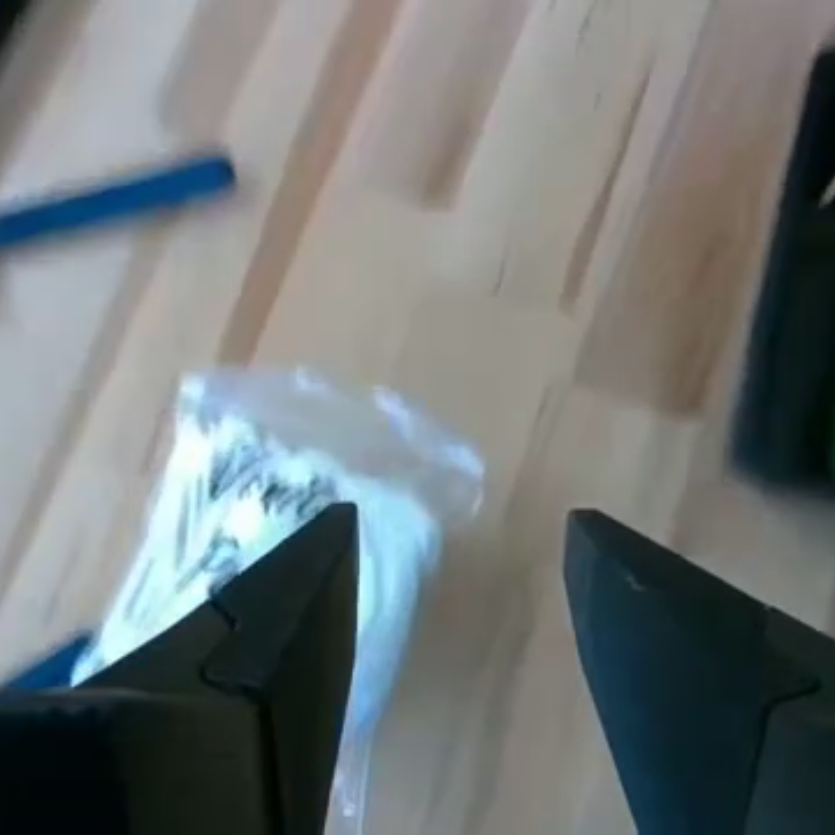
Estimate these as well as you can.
Measured from the fingertips, the blue razor at <66, 202> is 20.9 centimetres away.
